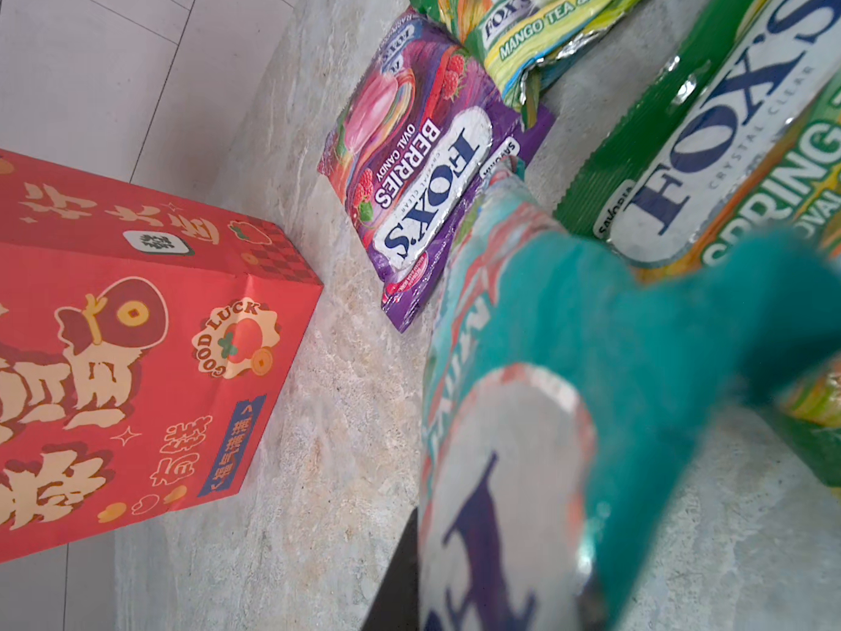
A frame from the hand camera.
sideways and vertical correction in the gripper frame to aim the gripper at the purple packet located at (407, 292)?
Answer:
To center the purple packet located at (407, 292) on the tool axis, the gripper moves 4.6 cm left and 2.4 cm down.
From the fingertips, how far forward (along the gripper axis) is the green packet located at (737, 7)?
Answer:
Estimated 10.2 cm.
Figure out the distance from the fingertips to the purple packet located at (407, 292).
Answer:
About 15.9 cm from the purple packet located at (407, 292).
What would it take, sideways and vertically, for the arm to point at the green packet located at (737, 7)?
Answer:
8.6 cm right and 10.4 cm up to line up with the green packet located at (737, 7).
